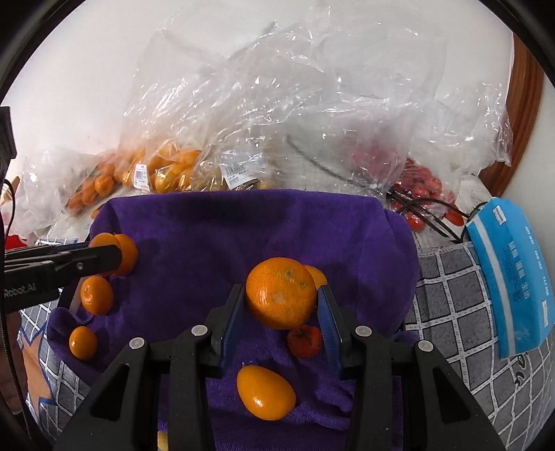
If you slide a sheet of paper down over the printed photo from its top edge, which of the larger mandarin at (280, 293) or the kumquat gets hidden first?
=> the larger mandarin
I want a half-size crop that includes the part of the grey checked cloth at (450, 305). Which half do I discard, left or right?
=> left
